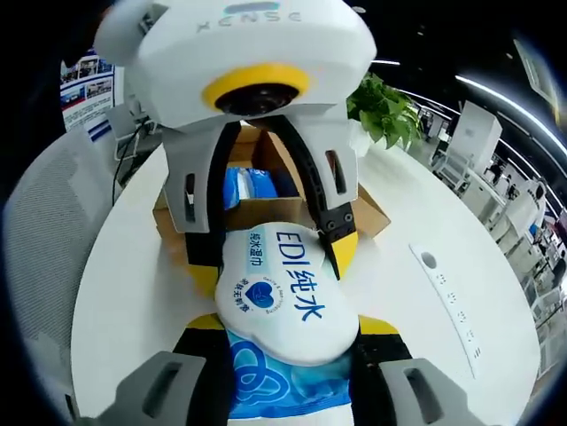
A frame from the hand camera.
[request] How far from the camera would you say the point at (295,178) is?
[reply] 8.6 inches
[request] which of the point at (297,285) and the point at (451,271) does the camera see from farther away
[reply] the point at (451,271)
[request] Is the point at (437,167) in front of the point at (202,115), as seen from the camera?
[reply] nope
[request] Depth to the point at (319,252), please.
[reply] 4.7 inches
[request] Distance of the point at (134,228) from the lens?
[reply] 8.9 inches
